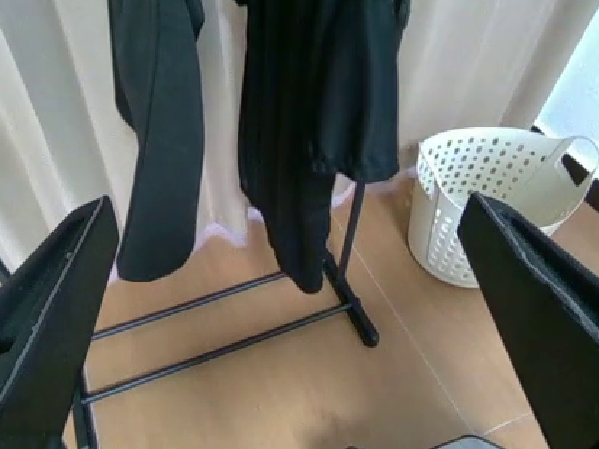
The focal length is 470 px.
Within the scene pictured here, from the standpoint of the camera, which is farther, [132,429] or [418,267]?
[418,267]

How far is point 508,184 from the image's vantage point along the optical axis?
1482 millimetres

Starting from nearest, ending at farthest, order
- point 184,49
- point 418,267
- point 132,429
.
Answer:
point 184,49 → point 132,429 → point 418,267

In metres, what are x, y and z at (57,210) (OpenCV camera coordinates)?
(-0.604, -0.035, 1.114)

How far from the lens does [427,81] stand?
1289 mm

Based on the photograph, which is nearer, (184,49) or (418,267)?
(184,49)

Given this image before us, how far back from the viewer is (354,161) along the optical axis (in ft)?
1.832

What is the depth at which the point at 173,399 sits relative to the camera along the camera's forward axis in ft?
3.671

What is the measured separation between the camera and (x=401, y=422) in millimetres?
1127

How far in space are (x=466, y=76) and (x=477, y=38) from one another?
120 millimetres

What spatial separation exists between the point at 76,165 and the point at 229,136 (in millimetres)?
364

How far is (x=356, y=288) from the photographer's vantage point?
1.379 meters

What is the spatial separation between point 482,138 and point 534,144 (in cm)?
14.1

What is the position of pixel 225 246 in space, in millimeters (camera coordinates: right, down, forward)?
(-235, 69, 1456)

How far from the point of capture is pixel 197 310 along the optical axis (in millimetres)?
1292

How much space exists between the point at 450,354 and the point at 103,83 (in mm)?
1068

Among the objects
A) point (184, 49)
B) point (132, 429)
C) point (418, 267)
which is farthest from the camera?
point (418, 267)

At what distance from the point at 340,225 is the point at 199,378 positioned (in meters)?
0.659

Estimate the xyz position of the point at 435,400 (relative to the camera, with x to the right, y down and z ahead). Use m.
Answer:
(0.331, 0.431, 1.170)

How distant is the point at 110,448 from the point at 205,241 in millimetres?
637

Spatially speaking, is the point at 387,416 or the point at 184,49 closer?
the point at 184,49

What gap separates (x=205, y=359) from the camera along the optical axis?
1.187 m

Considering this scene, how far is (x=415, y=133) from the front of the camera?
4.747 ft
